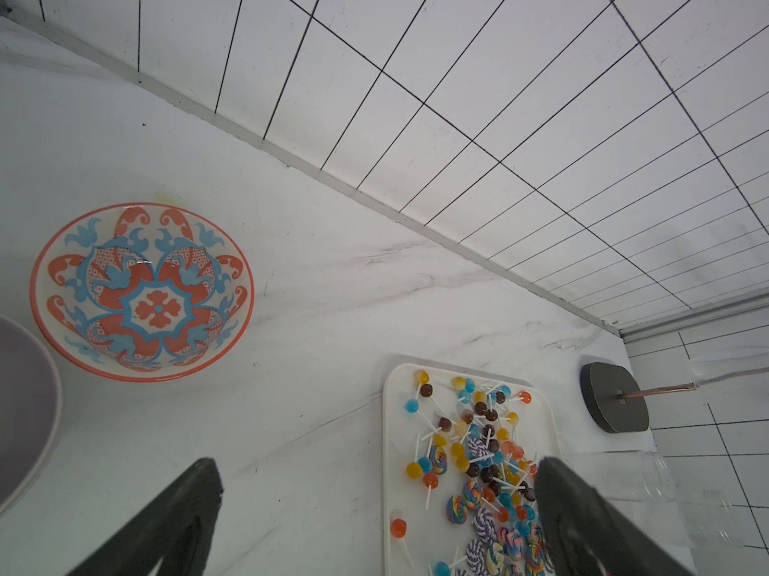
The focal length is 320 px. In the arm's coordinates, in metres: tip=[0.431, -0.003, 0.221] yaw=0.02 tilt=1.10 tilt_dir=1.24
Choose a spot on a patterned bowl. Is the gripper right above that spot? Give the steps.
Patterned bowl: pixel (142, 293)
Spot straight below the gripper: (218, 482)
Gap right in the picture ≈ -0.083 m
Gap up in the picture ≈ 0.115 m
Picture right, in the arm's axes = (cos(yaw), sin(yaw)) = (cos(0.02), sin(0.02)) = (1.000, 0.020)
Picture up, in the arm's axes = (-sin(yaw), cos(yaw)) = (-0.020, 1.000)
Move = gap right * picture right + gap up * picture up = -0.083 * (1.000, 0.020) + 0.115 * (-0.020, 1.000) = (-0.085, 0.113) m
Target = tip + move = (0.431, -0.003) + (-0.085, 0.113) = (0.346, 0.110) m
Length of the move = sqrt((-0.085)^2 + 0.113^2) = 0.141 m
Lined up (within 0.02 m)? 0.141 >= 0.02, so no
